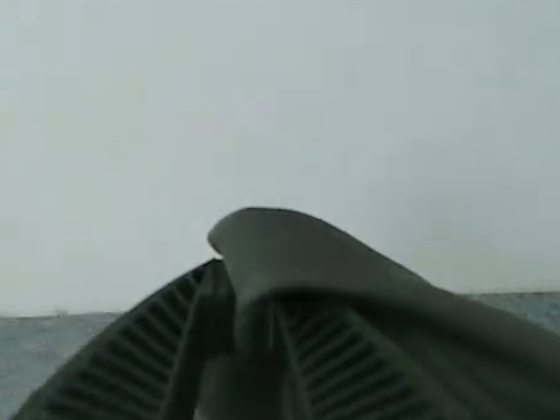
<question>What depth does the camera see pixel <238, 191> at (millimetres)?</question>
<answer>Around 502 mm</answer>
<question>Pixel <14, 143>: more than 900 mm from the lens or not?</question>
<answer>No</answer>
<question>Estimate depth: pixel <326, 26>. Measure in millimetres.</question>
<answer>Around 415 mm</answer>
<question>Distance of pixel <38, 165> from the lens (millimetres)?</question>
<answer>Around 476 mm</answer>
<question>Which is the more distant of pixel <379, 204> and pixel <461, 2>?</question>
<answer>Pixel <379, 204></answer>
